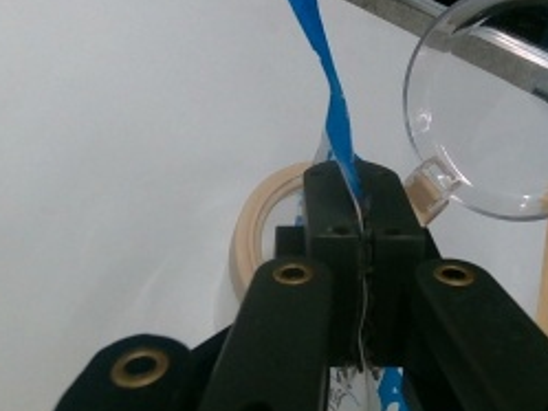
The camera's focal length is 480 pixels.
Please tell me the depth of the surface at (395, 126) as seen from the camera.
A: 341 mm
B: 747 mm
Answer:
A
Which has the larger depth value, the surface at (454, 36) or the surface at (346, 310)?
A: the surface at (346, 310)
B: the surface at (454, 36)
Answer:
B
the depth at the surface at (370, 291)?
A: 89 mm
B: 63 mm
Answer:
A
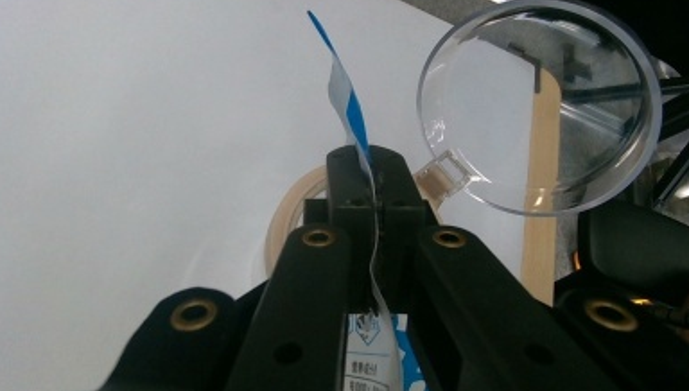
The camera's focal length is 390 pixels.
Please tell me the depth of the surface at (323, 126) as seen from the camera.
A: 128 mm
B: 192 mm
C: 429 mm
D: 287 mm
Answer:
D
Which has the larger depth value, the surface at (549, 121) or the surface at (142, 95)?
A: the surface at (549, 121)
B: the surface at (142, 95)
Answer:
A
the depth at the surface at (67, 9)?
A: 565 mm
B: 118 mm
C: 259 mm
D: 54 mm
Answer:
C
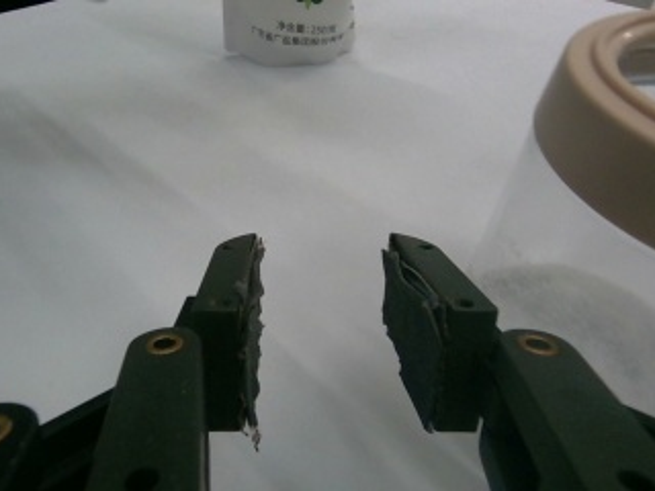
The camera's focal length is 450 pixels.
Please tell me the depth of the surface at (613, 332) as seen from the camera.
A: 81 mm
B: 161 mm
C: 319 mm
D: 632 mm
Answer:
B
Which has the larger depth value, the surface at (568, 72) or the surface at (224, 78)?
A: the surface at (568, 72)
B: the surface at (224, 78)
Answer:
B
the depth at the surface at (406, 301)?
A: 59 mm
B: 133 mm
C: 40 mm
D: 89 mm
Answer:
D
